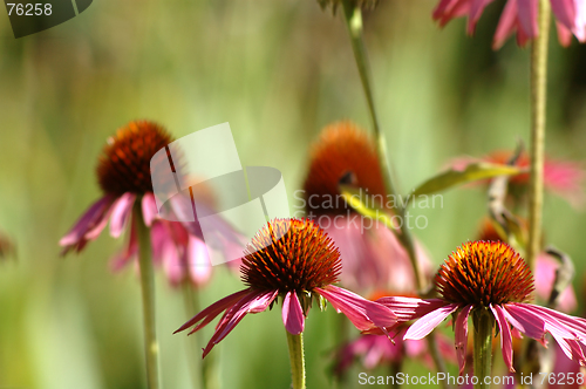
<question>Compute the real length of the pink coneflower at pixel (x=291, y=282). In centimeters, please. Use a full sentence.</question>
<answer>Judging from the image, the pink coneflower at pixel (x=291, y=282) is about 7.7 cm long.</answer>
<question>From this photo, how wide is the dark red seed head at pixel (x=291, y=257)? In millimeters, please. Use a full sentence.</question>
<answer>The real width of the dark red seed head at pixel (x=291, y=257) is roughly 35 mm.</answer>
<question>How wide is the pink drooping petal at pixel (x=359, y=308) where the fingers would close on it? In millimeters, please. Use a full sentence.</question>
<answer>The width across the pink drooping petal at pixel (x=359, y=308) works out to 9 mm.</answer>
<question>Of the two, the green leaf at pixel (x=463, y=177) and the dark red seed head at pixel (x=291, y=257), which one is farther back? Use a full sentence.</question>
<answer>Of the green leaf at pixel (x=463, y=177) and the dark red seed head at pixel (x=291, y=257), the camera is farther from the green leaf.</answer>
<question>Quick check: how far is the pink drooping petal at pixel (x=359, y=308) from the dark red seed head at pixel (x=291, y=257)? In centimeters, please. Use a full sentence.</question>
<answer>A straight line from the pink drooping petal at pixel (x=359, y=308) to the dark red seed head at pixel (x=291, y=257) would be 3.2 cm long.</answer>
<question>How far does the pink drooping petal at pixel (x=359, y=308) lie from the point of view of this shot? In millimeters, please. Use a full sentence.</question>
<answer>The pink drooping petal at pixel (x=359, y=308) lies at roughly 283 mm from the camera.</answer>
